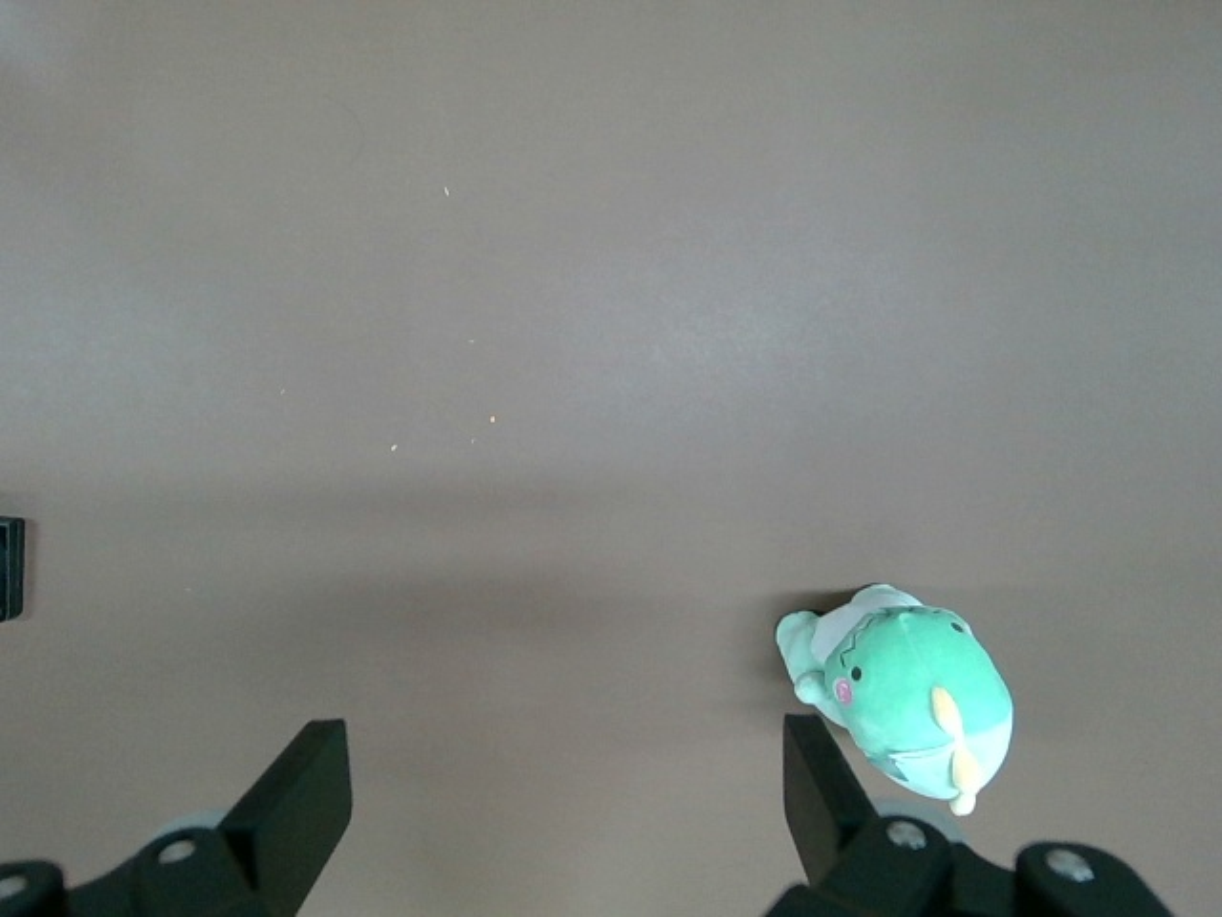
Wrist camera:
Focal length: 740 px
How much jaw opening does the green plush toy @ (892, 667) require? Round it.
10 cm
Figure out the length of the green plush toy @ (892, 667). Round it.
15 cm
